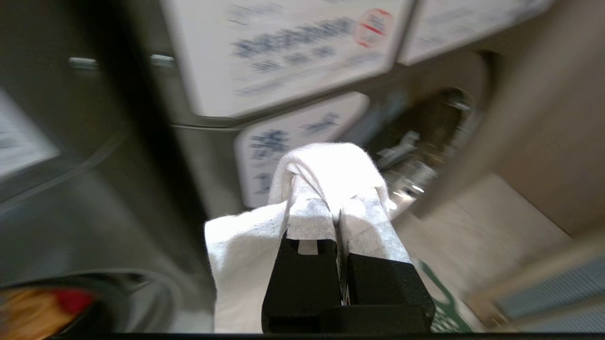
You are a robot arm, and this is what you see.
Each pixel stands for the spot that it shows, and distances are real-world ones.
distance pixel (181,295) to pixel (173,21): 471 mm.
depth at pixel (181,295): 510 mm.
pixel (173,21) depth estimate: 168 mm.
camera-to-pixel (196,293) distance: 545 mm.
